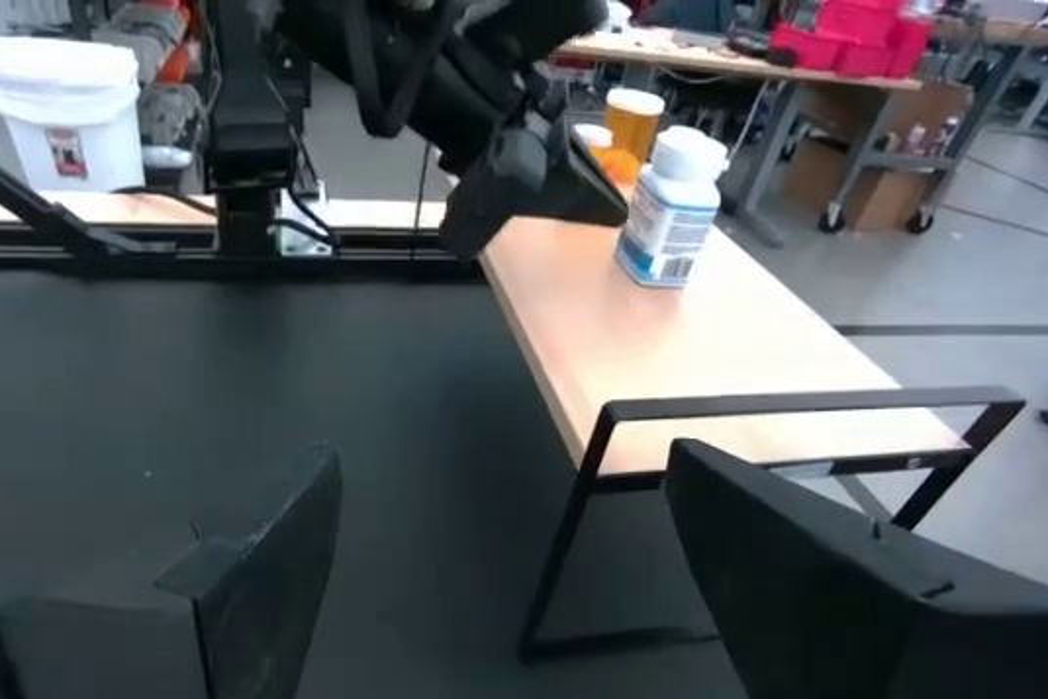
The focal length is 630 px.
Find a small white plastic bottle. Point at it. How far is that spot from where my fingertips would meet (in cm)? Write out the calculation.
Where the fingertips would meet: at (503, 463), depth ≈ 10.9 cm
Small white plastic bottle: at (676, 198), depth ≈ 36.7 cm
Forward = object depth - fingertip depth = 36.7 - 10.9 = 25.8 cm
Right of the fingertips ≈ 12.6 cm
Down from the fingertips ≈ -11.0 cm
Total distance = sqrt(forward^2 + right^2 + down^2) = sqrt(25.8^2 + 12.6^2 + (-11.0)^2) = 30.7 cm
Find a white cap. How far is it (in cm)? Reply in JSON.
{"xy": [637, 100], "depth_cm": 50.3}
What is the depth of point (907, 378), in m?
2.196
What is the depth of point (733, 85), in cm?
285.0
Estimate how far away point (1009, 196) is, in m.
4.017
